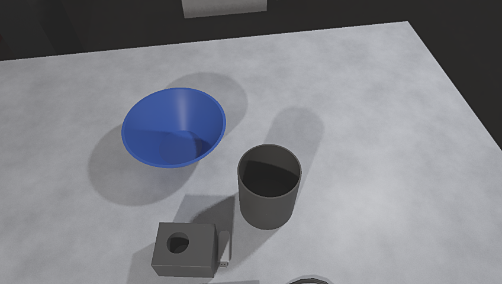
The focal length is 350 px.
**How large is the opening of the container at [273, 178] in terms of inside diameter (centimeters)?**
6.9

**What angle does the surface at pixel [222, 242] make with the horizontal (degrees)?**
0

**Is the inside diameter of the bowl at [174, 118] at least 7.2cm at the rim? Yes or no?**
yes

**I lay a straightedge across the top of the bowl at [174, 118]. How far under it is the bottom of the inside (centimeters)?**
5.3

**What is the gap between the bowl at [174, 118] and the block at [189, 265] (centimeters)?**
6.6

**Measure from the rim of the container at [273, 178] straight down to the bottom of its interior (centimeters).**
7.8

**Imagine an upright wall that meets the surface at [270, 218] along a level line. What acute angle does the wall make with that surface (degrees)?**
1

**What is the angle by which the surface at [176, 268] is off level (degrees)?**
88

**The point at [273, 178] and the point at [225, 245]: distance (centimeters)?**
10.9

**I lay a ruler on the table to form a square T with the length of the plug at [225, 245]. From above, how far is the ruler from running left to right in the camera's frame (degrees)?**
1

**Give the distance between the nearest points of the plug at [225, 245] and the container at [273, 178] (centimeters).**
2.7

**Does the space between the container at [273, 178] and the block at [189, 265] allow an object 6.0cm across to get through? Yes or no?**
no

